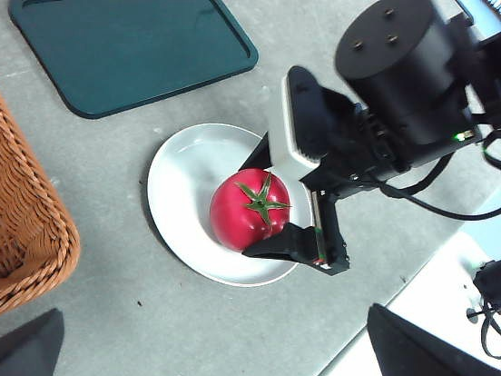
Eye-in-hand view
The lateral move that lines the hand up with the plate at pixel (203, 154) is 16 mm left.
Counting only the direction the gripper points, the plate at pixel (203, 154) is ahead of the jaw tips by 349 mm.
From the look of it, the tomato at pixel (250, 204) is 371 mm from the camera.
Relative to the end effector, the tomato at pixel (250, 204) falls on the right.
